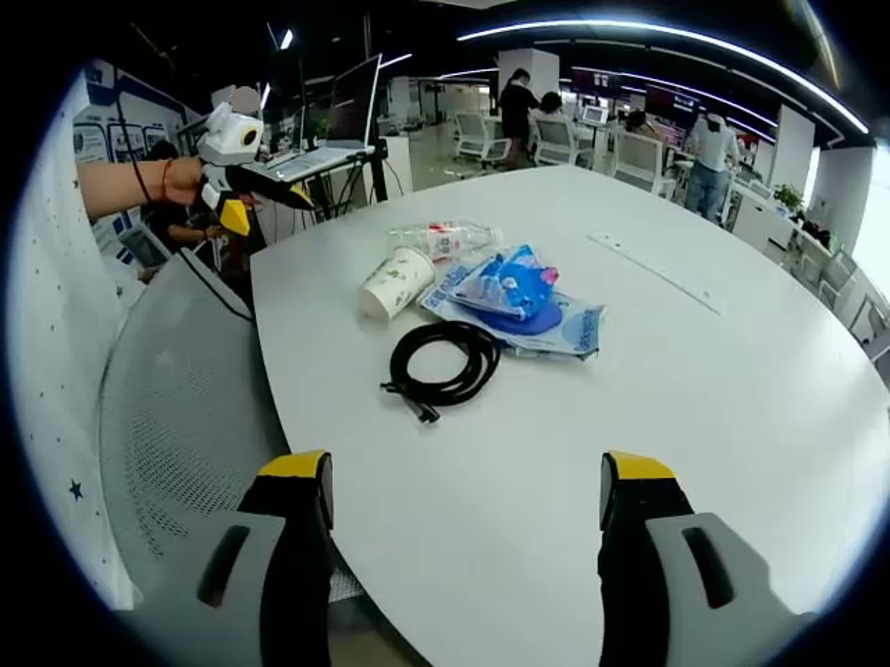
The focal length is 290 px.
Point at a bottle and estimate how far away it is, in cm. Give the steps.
Position in the image: (437, 239)
Edge pixels: (443, 222), (448, 258)
Span in the image = sqrt((448 - 443)**2 + (258 - 222)**2) = 36 px
Actual span ~ 5.5 cm
Distance = focal length * actual span / span in the image = 290 * 5.5 / 36 = 44.3 cm
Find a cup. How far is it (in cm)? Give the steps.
Position in the image: (399, 278)
Edge pixels: (366, 312), (424, 254)
Span in the image = sqrt((424 - 366)**2 + (312 - 254)**2) = 82 px
Actual span ~ 9.9 cm
Distance = focal length * actual span / span in the image = 290 * 9.9 / 82 = 35.0 cm
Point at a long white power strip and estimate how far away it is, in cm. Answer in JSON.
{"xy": [705, 298], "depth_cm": 37.1}
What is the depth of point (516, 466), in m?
0.217
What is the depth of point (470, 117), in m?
2.668
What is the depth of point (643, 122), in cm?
200.1
